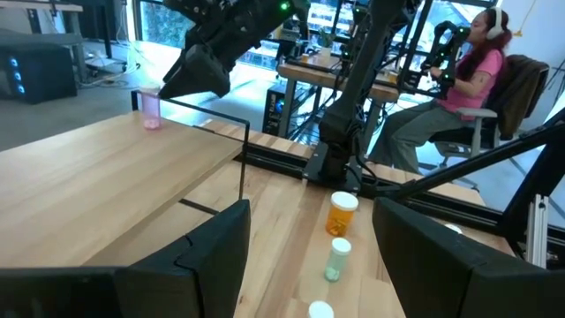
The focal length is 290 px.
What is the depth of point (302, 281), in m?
0.399
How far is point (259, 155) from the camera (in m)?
0.678
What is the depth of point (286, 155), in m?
0.689
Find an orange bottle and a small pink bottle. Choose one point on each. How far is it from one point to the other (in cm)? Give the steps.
Orange bottle: at (344, 200), depth ≈ 47.6 cm
Small pink bottle: at (150, 88), depth ≈ 38.8 cm
Difference across the image ≈ 32.6 cm
Depth difference = 47.6 - 38.8 = 8.8 cm
Straight-line distance = √(difference across the image² + depth difference²) = √(32.6² + 8.8²) = 33.8 cm
